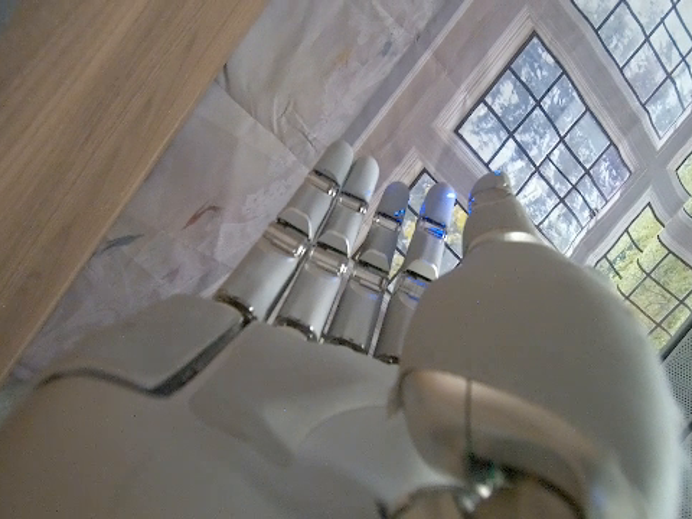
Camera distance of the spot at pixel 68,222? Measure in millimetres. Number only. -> 379
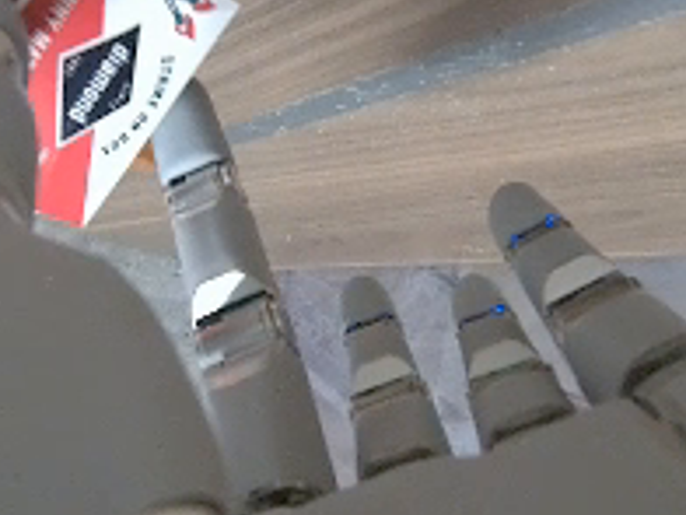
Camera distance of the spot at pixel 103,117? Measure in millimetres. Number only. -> 136
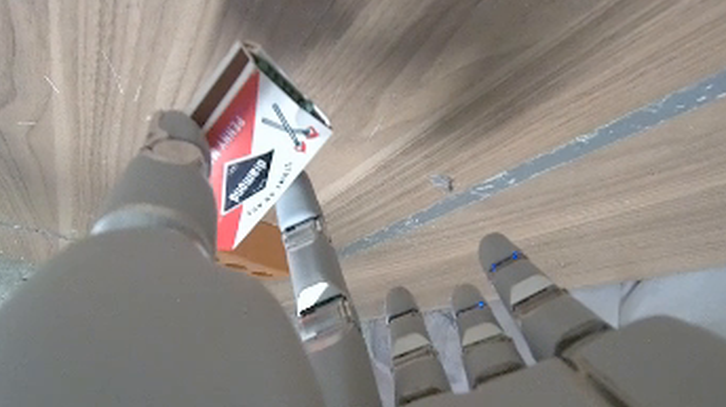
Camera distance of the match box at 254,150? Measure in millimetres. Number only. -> 135
